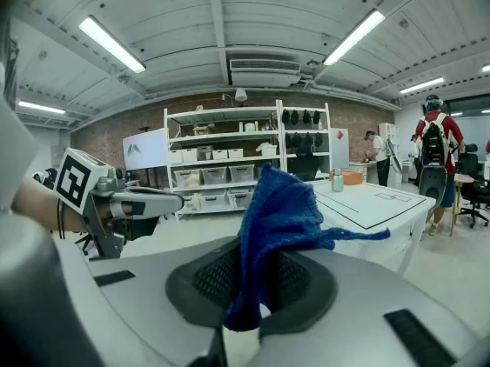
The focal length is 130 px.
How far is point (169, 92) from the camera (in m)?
2.438
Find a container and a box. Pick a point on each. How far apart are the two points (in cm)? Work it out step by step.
Container: at (217, 175), depth ≈ 220.9 cm
Box: at (234, 153), depth ≈ 217.1 cm
Difference across the image ≈ 47.9 cm
Depth difference = 220.9 - 217.1 = 3.8 cm
Straight-line distance = √(difference across the image² + depth difference²) = √(47.9² + 3.8²) = 48.1 cm
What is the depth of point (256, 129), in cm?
241.3
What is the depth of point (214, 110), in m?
2.092
